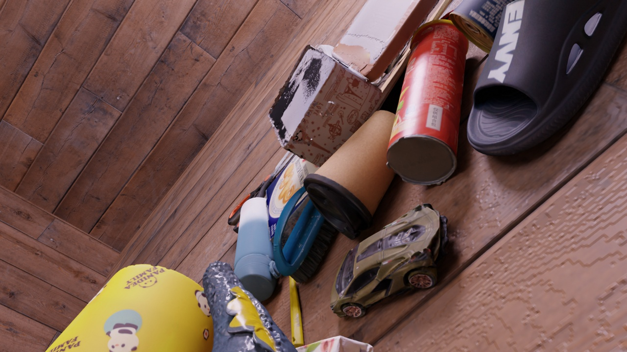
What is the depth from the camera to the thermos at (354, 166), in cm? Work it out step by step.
Edges: (308, 196), (394, 115)
Real size across the line of sight ≈ 13.9 cm
Size in pixels = √((394 − 308)² + (196 − 115)²) = 118 px
Focal length ≈ 450 px
Distance from the camera = focal length × real size ÷ size in pixels = 450 × 13.9 ÷ 118 = 53.0 cm
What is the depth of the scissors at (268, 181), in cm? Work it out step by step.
Edges: (287, 152), (231, 225)
Real size across the line of sight ≈ 18.2 cm
Size in pixels = √((287 − 231)² + (225 − 152)²) = 92 px
Distance from the camera = focal length × real size ÷ size in pixels = 450 × 18.2 ÷ 92 = 89.0 cm
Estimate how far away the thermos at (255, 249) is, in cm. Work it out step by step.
Edges: (248, 199), (260, 301)
Real size across the line of sight ≈ 16.1 cm
Size in pixels = √((260 − 248)² + (301 − 199)²) = 103 px
Distance from the camera = focal length × real size ÷ size in pixels = 450 × 16.1 ÷ 103 = 70.3 cm
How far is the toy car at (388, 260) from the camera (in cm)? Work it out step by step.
Edges: (330, 305), (446, 232)
Real size across the line of sight ≈ 12.9 cm
Size in pixels = √((446 − 330)² + (305 − 232)²) = 137 px
Distance from the camera = focal length × real size ÷ size in pixels = 450 × 12.9 ÷ 137 = 42.4 cm
